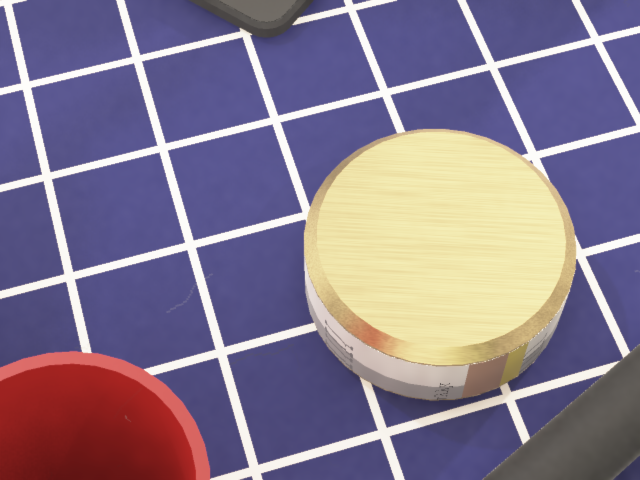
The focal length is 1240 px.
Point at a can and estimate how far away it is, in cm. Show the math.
Position in the image: (437, 263)
Endpoints: (305, 264), (575, 264)
Span in pixels = 575 - 305 = 270 px
True span ≈ 8.3 cm
Distance = focal length · true span / span in pixels = 1240 · 8.3 / 270 = 38.1 cm
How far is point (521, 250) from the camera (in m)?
0.381
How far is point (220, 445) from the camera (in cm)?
38.7
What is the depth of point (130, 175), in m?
0.438
